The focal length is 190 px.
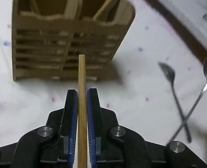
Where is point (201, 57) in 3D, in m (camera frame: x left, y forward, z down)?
(-0.284, 0.497, -0.063)

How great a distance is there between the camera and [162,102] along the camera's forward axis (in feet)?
1.10

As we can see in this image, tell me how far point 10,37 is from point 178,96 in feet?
1.09

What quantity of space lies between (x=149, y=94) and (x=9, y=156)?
0.29m

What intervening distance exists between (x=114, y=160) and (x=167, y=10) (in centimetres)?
59.2

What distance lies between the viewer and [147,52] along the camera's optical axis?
0.41 meters

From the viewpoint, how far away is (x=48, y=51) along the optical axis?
233 millimetres

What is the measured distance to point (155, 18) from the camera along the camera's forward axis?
52.6 centimetres

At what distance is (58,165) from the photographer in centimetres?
6.6

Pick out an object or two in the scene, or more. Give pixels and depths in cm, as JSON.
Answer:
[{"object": "wooden holder", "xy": [70, 41], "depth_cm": 22.8}, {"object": "wooden chopstick", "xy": [81, 153], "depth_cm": 11.4}]

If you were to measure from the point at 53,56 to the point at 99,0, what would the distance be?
0.11 m

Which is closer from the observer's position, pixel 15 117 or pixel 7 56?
pixel 15 117

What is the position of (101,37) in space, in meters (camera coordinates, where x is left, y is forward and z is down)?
(0.002, 0.240, -0.058)

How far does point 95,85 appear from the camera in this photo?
12.09 inches

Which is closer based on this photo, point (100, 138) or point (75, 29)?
point (100, 138)

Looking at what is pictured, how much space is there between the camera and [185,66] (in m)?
0.43

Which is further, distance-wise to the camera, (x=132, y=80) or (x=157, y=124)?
(x=132, y=80)

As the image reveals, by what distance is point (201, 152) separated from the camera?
0.960 feet
